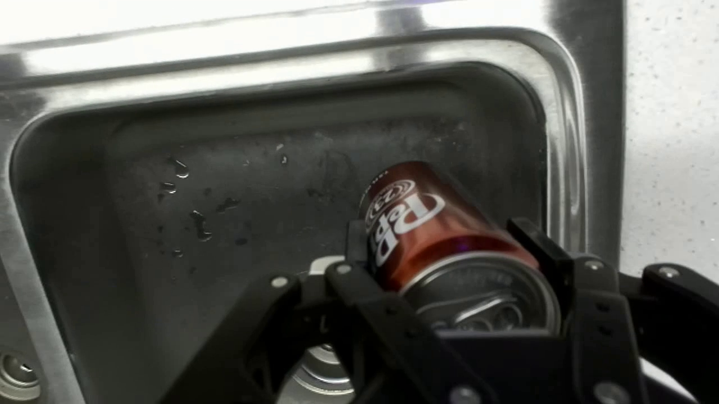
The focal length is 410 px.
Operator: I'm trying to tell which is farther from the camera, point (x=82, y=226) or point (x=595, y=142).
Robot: Point (x=82, y=226)
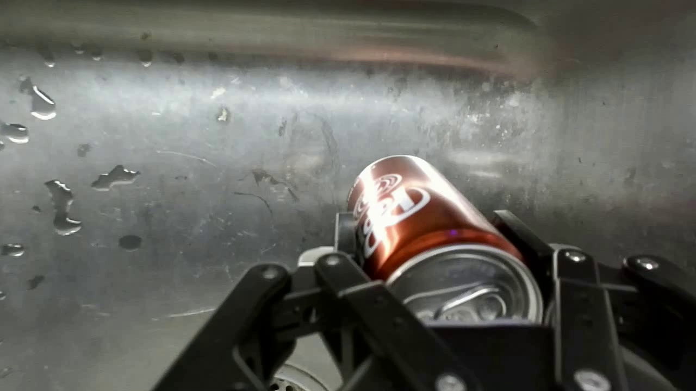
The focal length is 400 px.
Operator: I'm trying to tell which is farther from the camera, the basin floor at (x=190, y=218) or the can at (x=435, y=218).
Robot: The basin floor
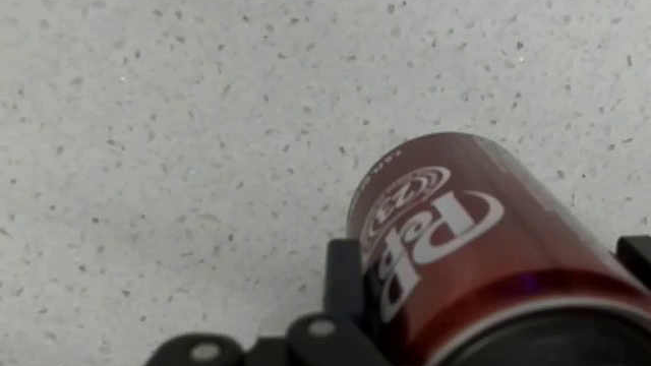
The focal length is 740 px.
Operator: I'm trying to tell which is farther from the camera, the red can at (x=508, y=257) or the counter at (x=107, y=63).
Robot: The counter
